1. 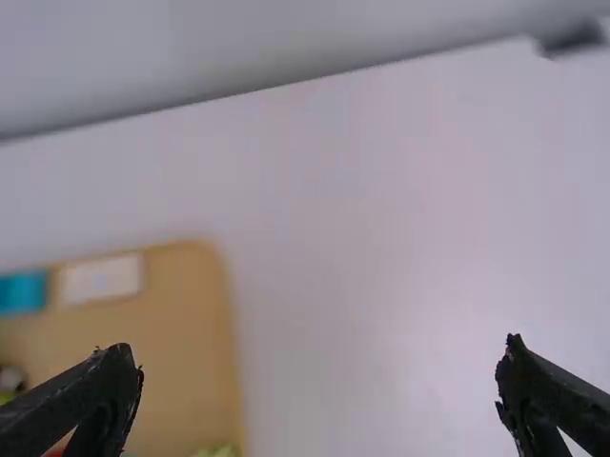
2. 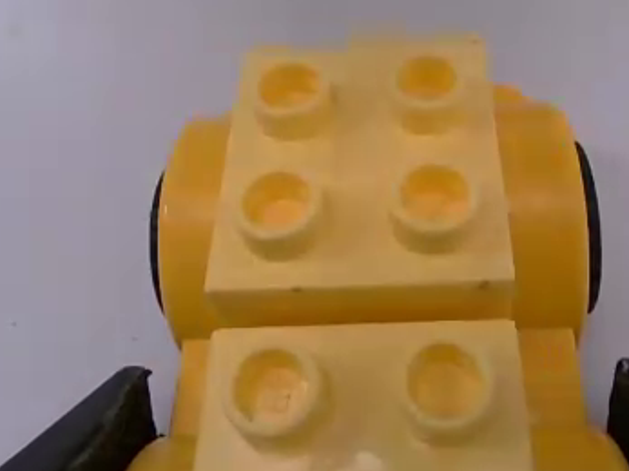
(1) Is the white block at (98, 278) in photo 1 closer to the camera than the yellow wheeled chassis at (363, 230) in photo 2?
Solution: No
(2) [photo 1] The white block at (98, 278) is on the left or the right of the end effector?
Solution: Left
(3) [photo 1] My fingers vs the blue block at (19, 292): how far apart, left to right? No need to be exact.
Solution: Left 0.24 metres
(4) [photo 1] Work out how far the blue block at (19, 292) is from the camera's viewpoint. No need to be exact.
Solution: Approximately 0.30 metres
